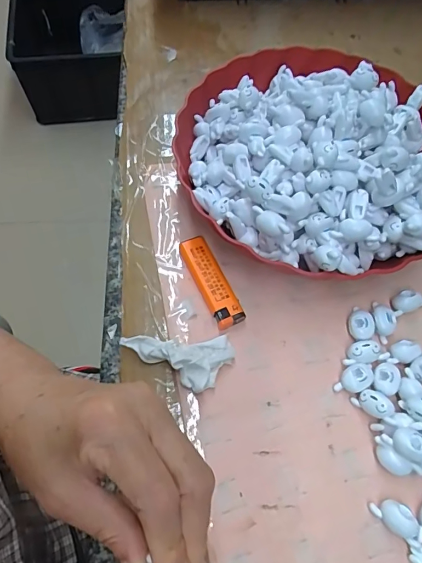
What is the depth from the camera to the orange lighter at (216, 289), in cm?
33.4
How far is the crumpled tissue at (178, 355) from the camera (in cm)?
30.1
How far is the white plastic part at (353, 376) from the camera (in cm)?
30.5
